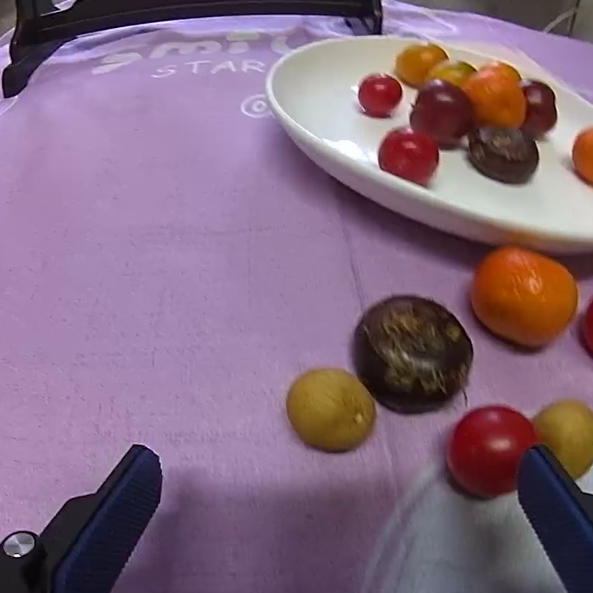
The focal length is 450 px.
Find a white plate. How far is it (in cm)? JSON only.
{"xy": [555, 212], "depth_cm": 23.1}
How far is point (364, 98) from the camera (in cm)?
25.9
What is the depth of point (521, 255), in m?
0.16
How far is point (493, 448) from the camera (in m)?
0.12
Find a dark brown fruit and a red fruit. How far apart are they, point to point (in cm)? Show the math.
Dark brown fruit: at (412, 348), depth ≈ 14.7 cm
Red fruit: at (408, 155), depth ≈ 20.3 cm
Gap in the image plane ≈ 8.9 cm
Depth gap = 20.3 − 14.7 = 5.6 cm
Straight-line distance = √(gap in the image plane² + depth gap²) = √(8.9² + 5.6²) = 10.5 cm
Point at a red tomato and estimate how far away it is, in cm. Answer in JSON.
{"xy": [490, 441], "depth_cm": 12.5}
